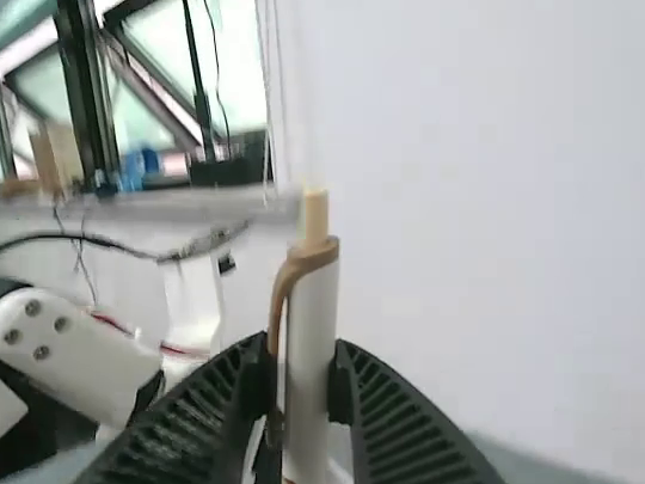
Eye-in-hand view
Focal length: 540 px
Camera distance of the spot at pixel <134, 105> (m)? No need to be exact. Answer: 1.44m
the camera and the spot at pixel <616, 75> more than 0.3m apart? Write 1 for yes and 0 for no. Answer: 1
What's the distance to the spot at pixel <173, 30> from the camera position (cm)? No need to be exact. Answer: 125cm
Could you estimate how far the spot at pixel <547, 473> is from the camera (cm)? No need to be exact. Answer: 54cm
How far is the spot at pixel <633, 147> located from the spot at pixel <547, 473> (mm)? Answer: 326mm
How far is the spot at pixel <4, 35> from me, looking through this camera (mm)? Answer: 1886mm
